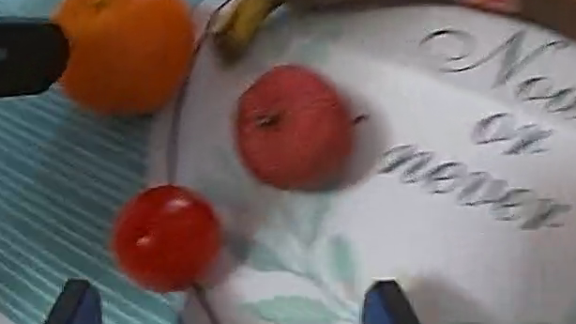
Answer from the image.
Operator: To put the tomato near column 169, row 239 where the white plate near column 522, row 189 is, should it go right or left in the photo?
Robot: right
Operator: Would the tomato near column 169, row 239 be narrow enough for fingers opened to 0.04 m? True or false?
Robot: true
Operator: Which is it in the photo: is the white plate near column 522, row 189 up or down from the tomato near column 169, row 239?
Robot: up
